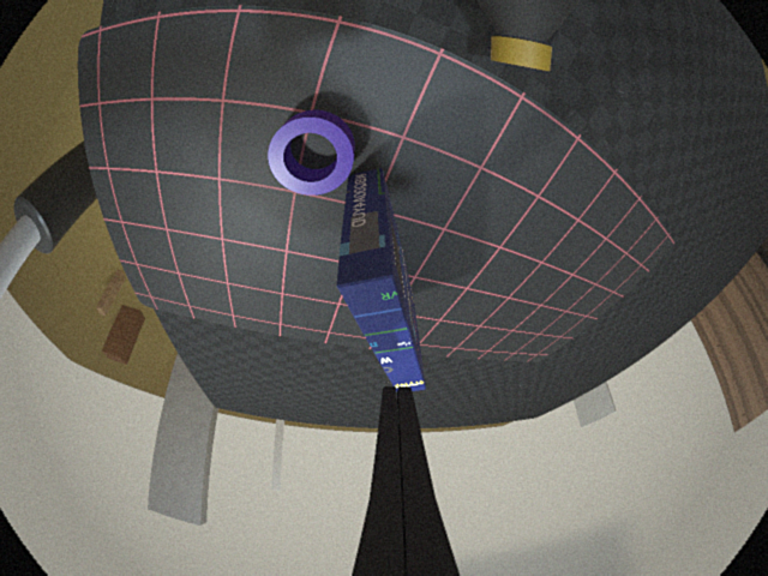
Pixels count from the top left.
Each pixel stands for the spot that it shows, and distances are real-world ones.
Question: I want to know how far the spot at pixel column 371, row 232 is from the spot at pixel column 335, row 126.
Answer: About 6.4 cm.

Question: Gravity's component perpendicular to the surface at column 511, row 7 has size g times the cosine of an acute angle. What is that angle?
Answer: About 50 degrees.

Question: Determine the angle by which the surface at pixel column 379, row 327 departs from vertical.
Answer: About 90 degrees.

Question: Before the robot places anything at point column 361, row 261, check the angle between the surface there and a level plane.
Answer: About 90 degrees.

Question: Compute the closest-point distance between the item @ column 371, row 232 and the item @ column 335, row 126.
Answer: About 0.4 cm.

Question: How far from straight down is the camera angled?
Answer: About 50 degrees.

